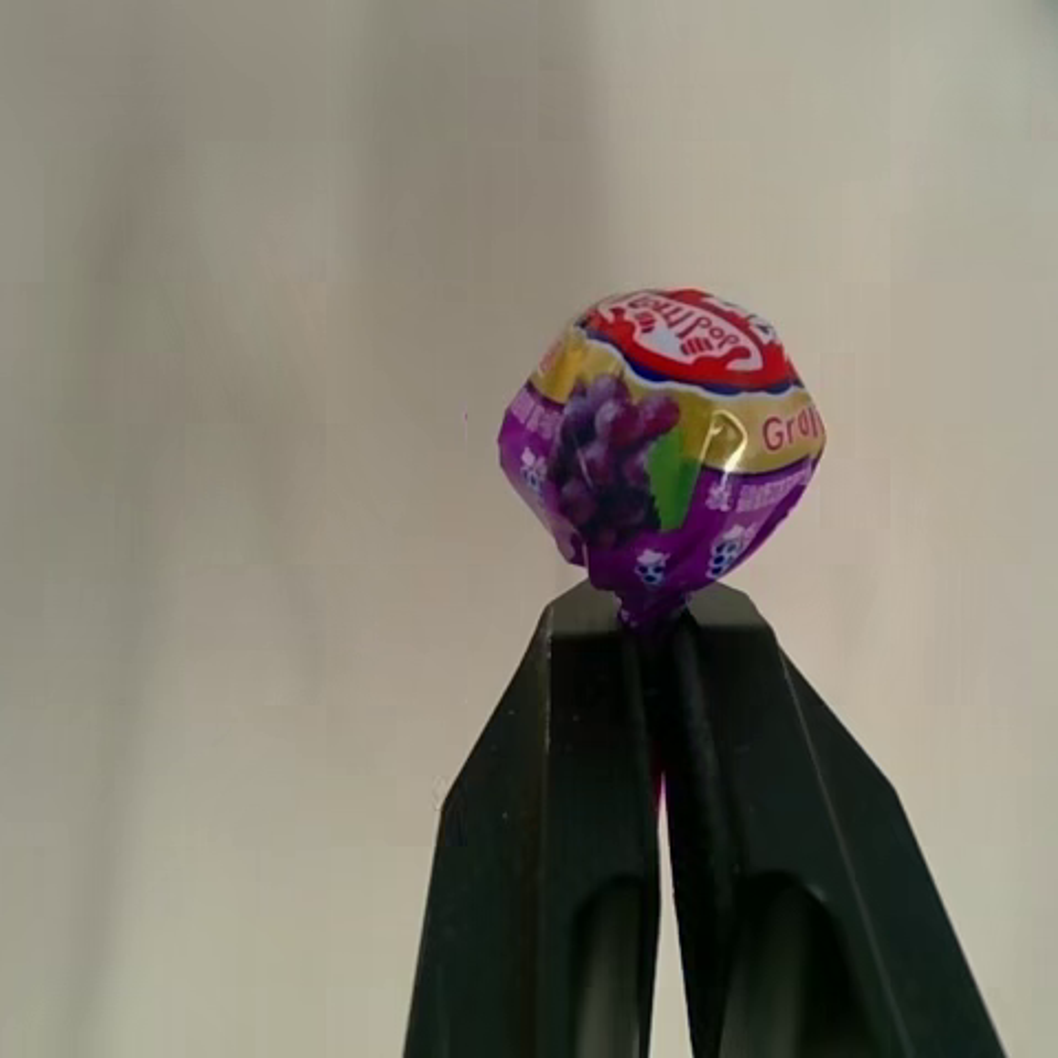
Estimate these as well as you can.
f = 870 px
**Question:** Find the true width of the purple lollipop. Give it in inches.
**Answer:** ~1.1 in.

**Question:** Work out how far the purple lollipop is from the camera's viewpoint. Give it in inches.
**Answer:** ~2.9 in.

